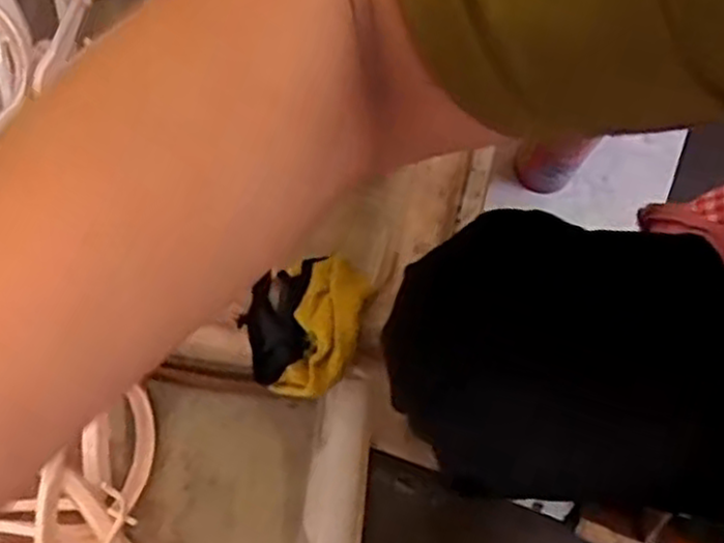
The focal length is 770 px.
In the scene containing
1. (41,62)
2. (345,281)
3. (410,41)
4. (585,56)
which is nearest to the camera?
(585,56)

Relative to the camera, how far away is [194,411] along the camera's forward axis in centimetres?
79.4

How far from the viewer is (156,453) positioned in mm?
791

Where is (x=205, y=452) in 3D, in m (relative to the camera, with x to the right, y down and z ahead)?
(-0.164, 0.190, 0.802)

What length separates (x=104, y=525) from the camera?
0.700m

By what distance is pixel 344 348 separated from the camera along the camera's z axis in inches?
21.44

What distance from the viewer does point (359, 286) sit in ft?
1.817

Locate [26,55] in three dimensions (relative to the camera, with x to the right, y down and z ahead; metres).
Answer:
(-0.322, -0.207, 0.730)

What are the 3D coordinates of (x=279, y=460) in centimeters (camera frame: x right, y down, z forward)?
(-8.6, 19.6, 79.4)

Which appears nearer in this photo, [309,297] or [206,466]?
[309,297]

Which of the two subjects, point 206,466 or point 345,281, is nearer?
point 345,281

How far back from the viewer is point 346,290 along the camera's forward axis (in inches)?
21.53

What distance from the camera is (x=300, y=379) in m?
0.539

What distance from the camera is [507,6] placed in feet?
0.596

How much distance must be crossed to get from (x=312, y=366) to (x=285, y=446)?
28.3 centimetres

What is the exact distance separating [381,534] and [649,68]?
27.06 inches

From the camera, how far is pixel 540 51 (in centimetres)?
18.6

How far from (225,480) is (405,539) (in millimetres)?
197

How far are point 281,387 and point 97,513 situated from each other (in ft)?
0.865

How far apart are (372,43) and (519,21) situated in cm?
4.3

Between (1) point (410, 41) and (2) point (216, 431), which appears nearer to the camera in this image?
(1) point (410, 41)

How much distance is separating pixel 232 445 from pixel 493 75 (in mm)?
668

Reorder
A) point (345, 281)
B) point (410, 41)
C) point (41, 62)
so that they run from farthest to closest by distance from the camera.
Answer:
1. point (41, 62)
2. point (345, 281)
3. point (410, 41)
